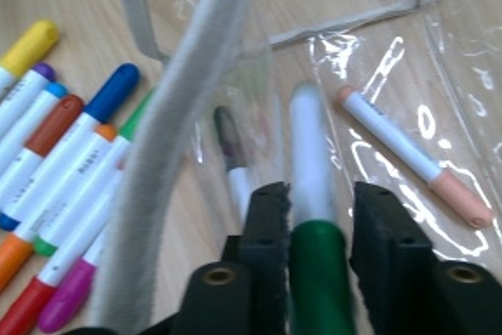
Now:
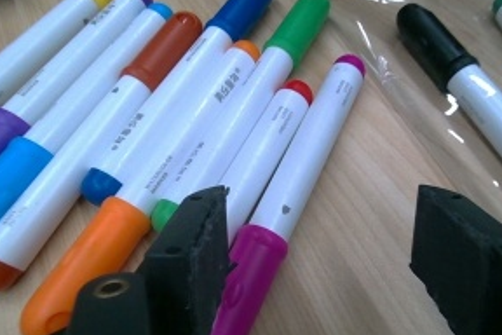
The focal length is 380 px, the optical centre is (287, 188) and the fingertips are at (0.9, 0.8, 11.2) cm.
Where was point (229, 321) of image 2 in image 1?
[60, 309]
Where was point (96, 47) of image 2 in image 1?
[9, 121]
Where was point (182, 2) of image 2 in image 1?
[80, 69]
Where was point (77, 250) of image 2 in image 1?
out of view
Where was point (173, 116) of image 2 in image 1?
[52, 182]
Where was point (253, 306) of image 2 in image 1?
[74, 302]
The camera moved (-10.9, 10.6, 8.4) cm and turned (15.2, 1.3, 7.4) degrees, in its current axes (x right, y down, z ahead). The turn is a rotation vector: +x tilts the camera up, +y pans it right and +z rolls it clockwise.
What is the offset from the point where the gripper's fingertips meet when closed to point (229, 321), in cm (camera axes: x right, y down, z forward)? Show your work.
In image 1: (60, 309)
Lens distortion: small
Without the rotation = (60, 309) rotated by (-15.2, -1.3, -7.4) degrees = (41, 472)
Shift in x = 41 − 229 = -188 px
Pixels from centre = 41 − 287 = -246 px
Depth = (focal length × move right − pixels from centre × move ahead) / shift = (380 × (-10.9) − (-246) × 8.4) / (-188) = (-4142 − (-2066.4)) / (-188) = -2075.6 / (-188) = 11.0 cm
Right of the camera = (x − centre x) × depth / focal length = (229 − 287) × 11.0 / 380 = -1.7 cm
Down from the camera = (y − centre y) × depth / focal length = (321 − 188) × 11.0 / 380 = 3.9 cm
From the fingertips = (right, down, depth) − fingertips = (-1.7, 3.9, 11.0) − (0.9, 0.8, 11.2) = (-2.6, 3.1, -0.2) cm
Between the fingers? no
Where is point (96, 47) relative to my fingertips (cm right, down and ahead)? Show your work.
In image 1: (9, 121)
Lens distortion: small
Without the rotation = (9, 121) rotated by (-15.2, -1.3, -7.4) degrees = (-5, 260)
Shift in y = 260 − 47 = 213 px
Pixels from centre = 260 − 188 = 72 px
Depth = (focal length × move down − pixels from centre × move ahead) / shift = (380 × 10.6 − 72 × 8.4) / 213 = (4028 − 604.8) / 213 = 3423.2 / 213 = 16.1 cm
Right of the camera = (x − centre x) × depth / focal length = (96 − 287) × 16.1 / 380 = -8.1 cm
Down from the camera = (y − centre y) × depth / focal length = (47 − 188) × 16.1 / 380 = -6.0 cm
From the fingertips = (right, down, depth) − fingertips = (-8.1, -6.0, 16.1) − (0.9, 0.8, 11.2) = (-9.0, -6.8, 4.9) cm
Between the fingers? no
